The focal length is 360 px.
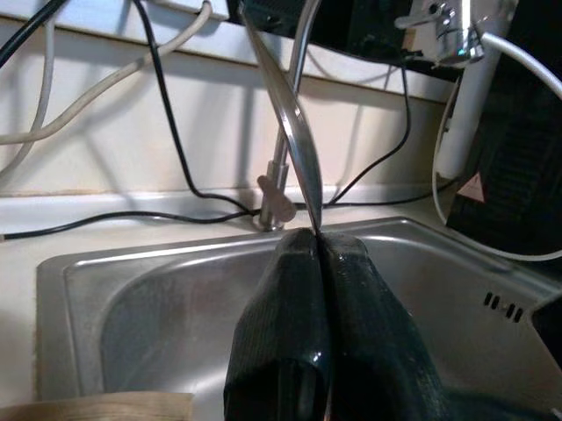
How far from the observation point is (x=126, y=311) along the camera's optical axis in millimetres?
312

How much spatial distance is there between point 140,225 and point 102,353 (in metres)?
0.207

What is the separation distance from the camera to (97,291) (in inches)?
12.09

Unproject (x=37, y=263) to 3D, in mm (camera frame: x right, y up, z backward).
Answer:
(-231, -50, -332)

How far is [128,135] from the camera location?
409mm

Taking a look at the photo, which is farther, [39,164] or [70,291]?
[39,164]

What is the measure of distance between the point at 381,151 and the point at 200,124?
0.352m

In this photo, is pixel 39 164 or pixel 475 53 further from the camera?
pixel 39 164

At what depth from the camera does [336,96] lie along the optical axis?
0.552m

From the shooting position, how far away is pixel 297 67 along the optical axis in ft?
1.354

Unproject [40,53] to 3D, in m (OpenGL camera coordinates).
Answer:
(-0.227, 0.148, -0.331)

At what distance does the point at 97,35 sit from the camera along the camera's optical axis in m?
0.339

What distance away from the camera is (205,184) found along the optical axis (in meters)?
0.487

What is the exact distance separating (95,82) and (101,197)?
0.130 meters

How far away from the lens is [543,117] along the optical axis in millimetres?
479

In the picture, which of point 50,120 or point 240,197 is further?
point 240,197

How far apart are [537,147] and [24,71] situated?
0.617 metres
